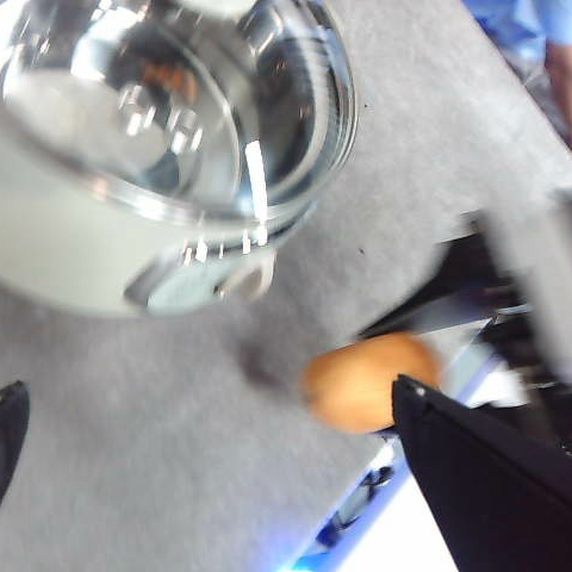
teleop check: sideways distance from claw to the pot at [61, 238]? Probably 67 millimetres left.
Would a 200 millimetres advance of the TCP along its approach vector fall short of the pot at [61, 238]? Nope
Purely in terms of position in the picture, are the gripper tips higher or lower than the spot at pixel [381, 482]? In the picture, the gripper tips appear higher than the spot at pixel [381, 482].
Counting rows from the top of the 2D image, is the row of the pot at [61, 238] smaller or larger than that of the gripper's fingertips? The row number is smaller for the pot at [61, 238].
